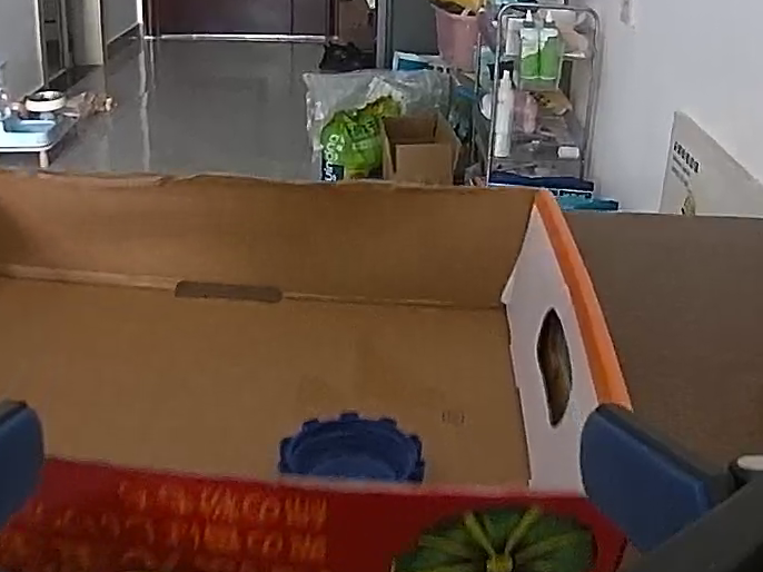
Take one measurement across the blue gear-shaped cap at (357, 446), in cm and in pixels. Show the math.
Physical span ≈ 5.5 cm
Edge pixels: (280, 442), (423, 451)
Apparent span = √((423 - 280)² + (451 - 442)²) = 143 px
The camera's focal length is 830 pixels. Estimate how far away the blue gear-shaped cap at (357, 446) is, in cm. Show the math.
Depth = focal length · physical span / apparent span = 830 · 5.5 / 143 = 31.9 cm
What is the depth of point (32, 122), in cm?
291.6
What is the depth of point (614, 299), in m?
0.45
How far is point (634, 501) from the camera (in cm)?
11.0
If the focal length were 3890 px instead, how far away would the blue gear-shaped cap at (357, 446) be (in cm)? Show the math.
Depth = focal length · physical span / apparent span = 3890 · 5.5 / 143 = 149.6 cm
